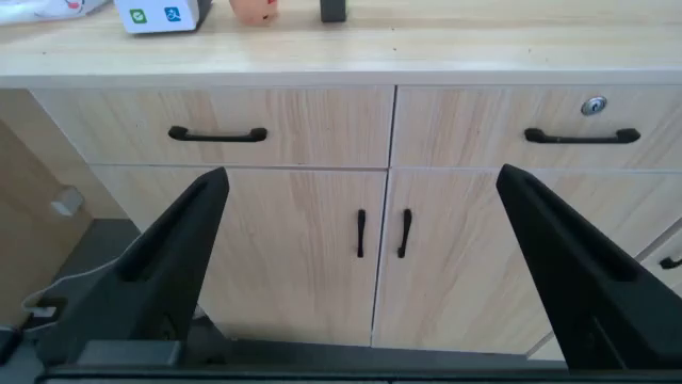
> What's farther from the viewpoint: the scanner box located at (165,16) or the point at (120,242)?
The point at (120,242), by depth.
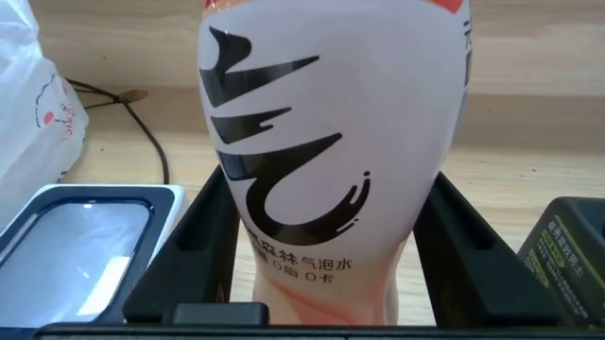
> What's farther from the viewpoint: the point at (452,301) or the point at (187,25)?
The point at (187,25), by depth.
